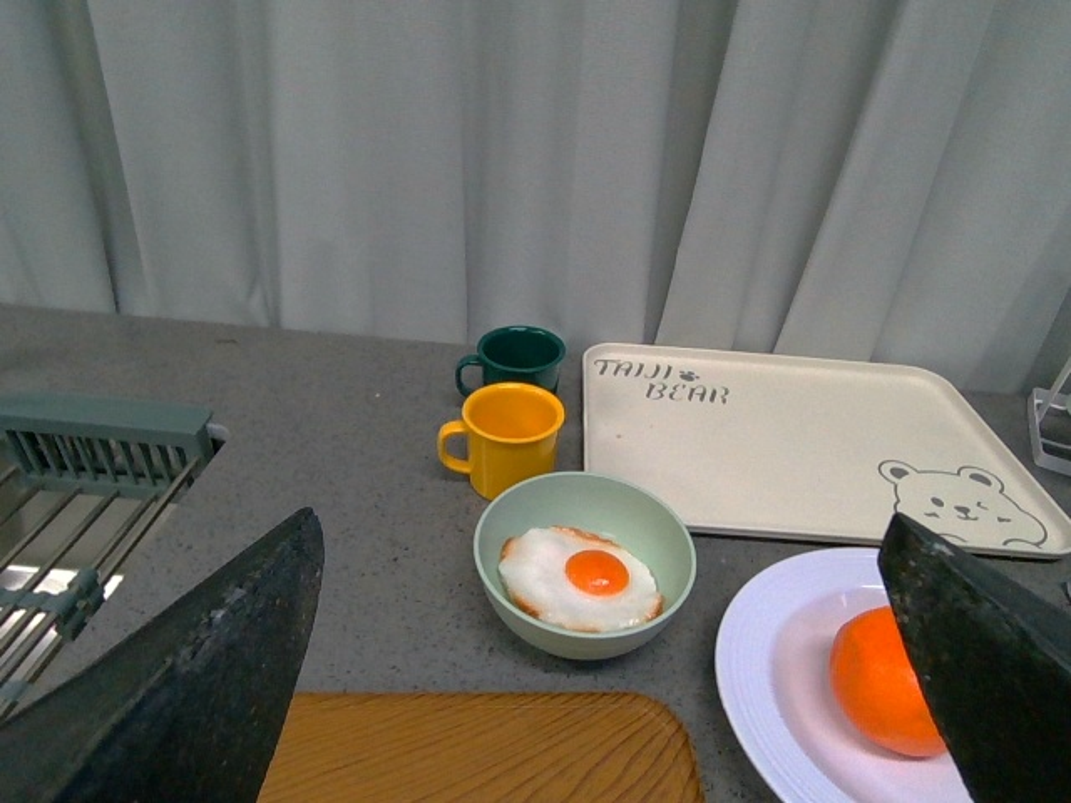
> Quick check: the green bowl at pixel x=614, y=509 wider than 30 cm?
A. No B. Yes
A.
